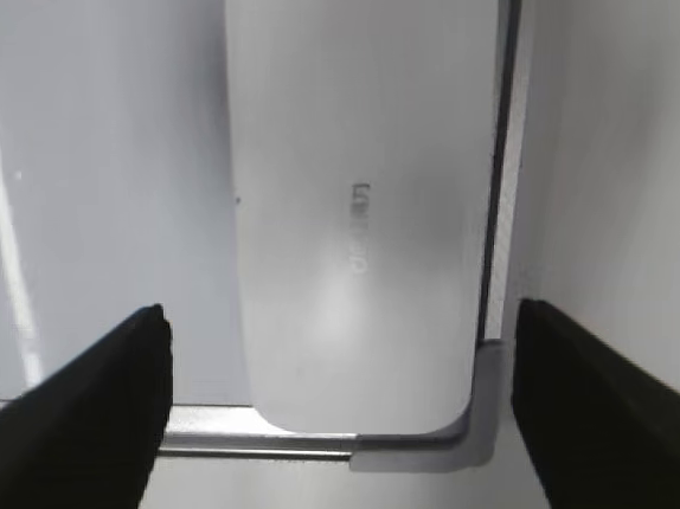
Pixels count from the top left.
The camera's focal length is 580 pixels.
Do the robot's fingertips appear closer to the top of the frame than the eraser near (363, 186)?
No.

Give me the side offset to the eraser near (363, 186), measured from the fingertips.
My estimate is 0.7 centimeters right.

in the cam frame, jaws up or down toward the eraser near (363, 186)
That's a move up.

